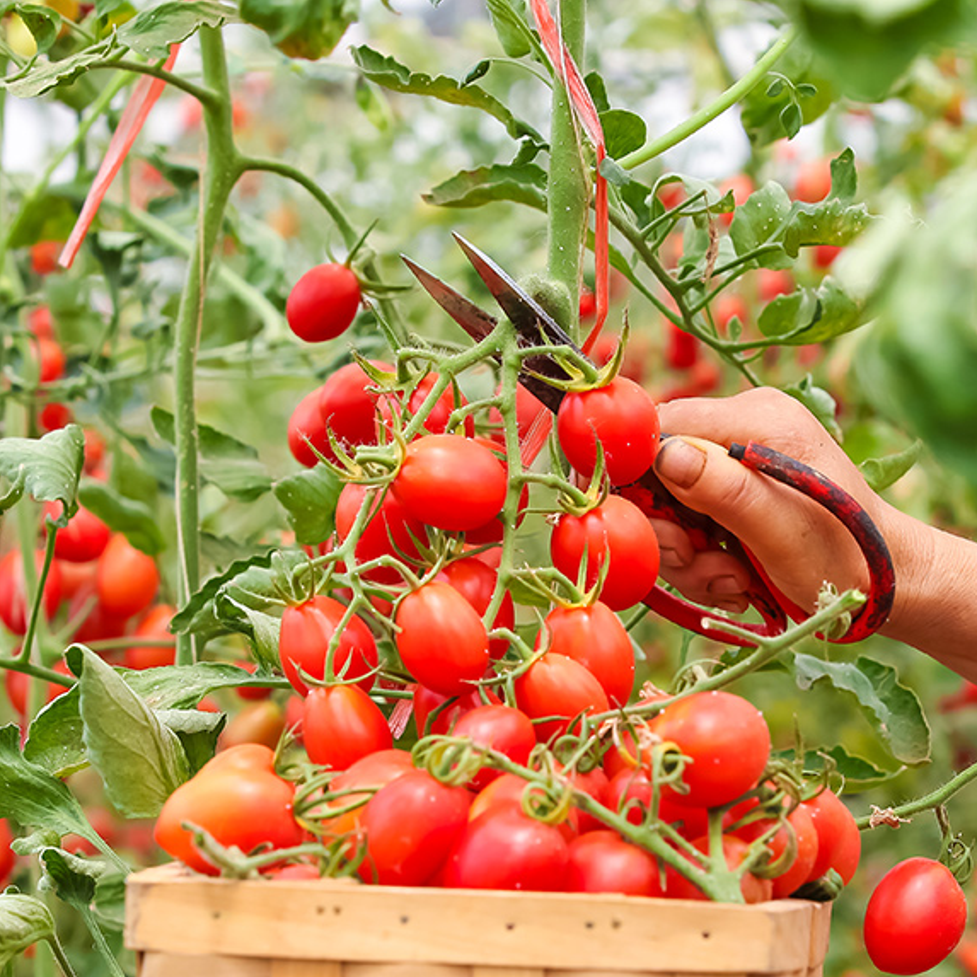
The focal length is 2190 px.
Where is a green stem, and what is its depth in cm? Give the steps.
Pixel: (190, 311)
Opposite edges: (179, 659), (220, 29)
Apparent size = sqrt((220 - 179)^2 + (659 - 29)^2) = 631 px
Real size: about 26.9 cm
Distance from the camera = focal length * real size / apparent size = 2190 * 26.9 / 631 = 93.4 cm
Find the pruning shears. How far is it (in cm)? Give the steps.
Pixel: (655, 490)
Opposite edges: (403, 258), (870, 633)
Apparent size = sqrt((870 - 403)^2 + (633 - 258)^2) = 599 px
Real size: about 22.4 cm
Distance from the camera = focal length * real size / apparent size = 2190 * 22.4 / 599 = 81.9 cm
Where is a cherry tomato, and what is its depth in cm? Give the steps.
Pixel: (231, 807)
Opposite edges: (156, 836), (290, 785)
Apparent size = sqrt((290 - 156)^2 + (836 - 785)^2) = 143 px
Real size: about 4.7 cm
Distance from the camera = focal length * real size / apparent size = 2190 * 4.7 / 143 = 72.0 cm
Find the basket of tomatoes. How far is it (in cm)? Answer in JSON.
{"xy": [488, 812], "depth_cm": 69.5}
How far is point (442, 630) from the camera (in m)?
0.725
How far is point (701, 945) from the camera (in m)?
0.657
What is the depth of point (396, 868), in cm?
69.0
